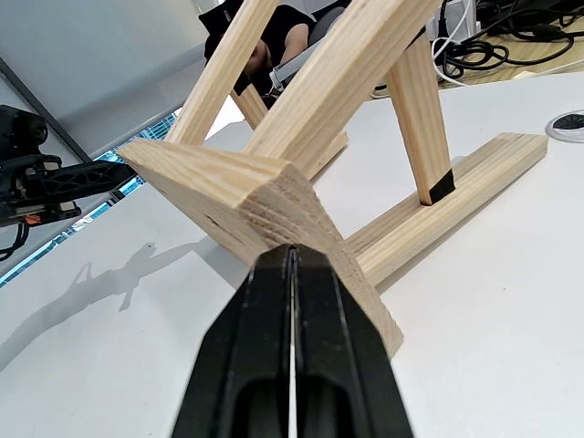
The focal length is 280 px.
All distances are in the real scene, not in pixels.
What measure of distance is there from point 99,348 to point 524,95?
0.53 m

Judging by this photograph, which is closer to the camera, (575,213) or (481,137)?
(575,213)

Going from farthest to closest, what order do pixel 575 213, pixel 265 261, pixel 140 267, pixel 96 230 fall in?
pixel 96 230
pixel 140 267
pixel 575 213
pixel 265 261

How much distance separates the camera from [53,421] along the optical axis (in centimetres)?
23.3

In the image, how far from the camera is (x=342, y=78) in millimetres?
117

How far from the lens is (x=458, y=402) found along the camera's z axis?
0.14 metres

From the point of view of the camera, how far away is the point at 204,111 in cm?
24.7

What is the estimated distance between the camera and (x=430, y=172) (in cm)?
19.0

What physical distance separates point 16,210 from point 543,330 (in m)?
0.39

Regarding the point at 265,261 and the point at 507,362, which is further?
the point at 507,362

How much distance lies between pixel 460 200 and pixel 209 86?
8.87 inches

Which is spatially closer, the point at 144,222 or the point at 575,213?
the point at 575,213

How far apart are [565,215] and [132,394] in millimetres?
343

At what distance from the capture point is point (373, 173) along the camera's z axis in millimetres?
310

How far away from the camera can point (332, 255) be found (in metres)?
0.12

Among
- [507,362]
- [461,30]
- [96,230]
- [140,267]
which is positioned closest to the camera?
[507,362]

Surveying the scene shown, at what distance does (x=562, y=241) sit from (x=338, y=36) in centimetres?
18.3

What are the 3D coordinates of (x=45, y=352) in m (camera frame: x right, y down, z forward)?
(-0.283, 0.135, 0.315)

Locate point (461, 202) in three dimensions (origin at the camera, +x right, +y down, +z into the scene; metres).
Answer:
(0.122, -0.024, 0.200)

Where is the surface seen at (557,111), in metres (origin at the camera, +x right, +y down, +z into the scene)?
(0.257, -0.119, 0.263)

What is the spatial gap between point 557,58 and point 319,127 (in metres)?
0.45

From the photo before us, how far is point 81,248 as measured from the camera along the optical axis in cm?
52.0

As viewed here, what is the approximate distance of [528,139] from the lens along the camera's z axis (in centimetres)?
22.5
